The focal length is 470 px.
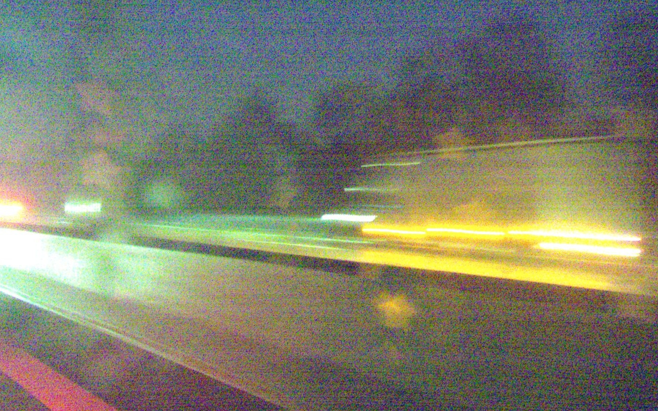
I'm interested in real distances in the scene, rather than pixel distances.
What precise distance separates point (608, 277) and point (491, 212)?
3.57 m

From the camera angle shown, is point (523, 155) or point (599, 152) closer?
point (599, 152)

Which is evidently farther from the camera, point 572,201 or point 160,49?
point 572,201

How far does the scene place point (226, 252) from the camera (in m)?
16.1

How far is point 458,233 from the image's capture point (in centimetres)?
1577

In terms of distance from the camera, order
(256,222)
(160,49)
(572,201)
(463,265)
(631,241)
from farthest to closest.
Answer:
(256,222) > (463,265) > (572,201) > (631,241) > (160,49)

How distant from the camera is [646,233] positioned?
40.9ft

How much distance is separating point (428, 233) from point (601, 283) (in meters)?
5.31

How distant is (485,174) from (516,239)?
7.13 feet

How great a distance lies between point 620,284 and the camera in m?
13.0

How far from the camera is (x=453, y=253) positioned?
52.1ft

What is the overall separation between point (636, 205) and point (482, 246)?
14.2 feet

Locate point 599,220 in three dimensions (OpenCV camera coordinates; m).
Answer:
(7.42, 0.38, 13.15)

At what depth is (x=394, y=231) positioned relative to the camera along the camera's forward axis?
1759 centimetres

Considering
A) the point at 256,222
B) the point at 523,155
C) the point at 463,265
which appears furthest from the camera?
the point at 256,222

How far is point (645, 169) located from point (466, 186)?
15.8 feet

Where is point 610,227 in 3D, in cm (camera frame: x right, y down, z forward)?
(763, 58, 1296)

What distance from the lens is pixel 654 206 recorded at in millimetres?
12360

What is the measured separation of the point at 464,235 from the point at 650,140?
5695mm

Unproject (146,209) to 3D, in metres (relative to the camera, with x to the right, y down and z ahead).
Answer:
(-22.28, 0.50, 56.52)

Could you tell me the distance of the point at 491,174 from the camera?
15021 mm

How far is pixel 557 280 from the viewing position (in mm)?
13840

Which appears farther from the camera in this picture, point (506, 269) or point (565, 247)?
point (506, 269)
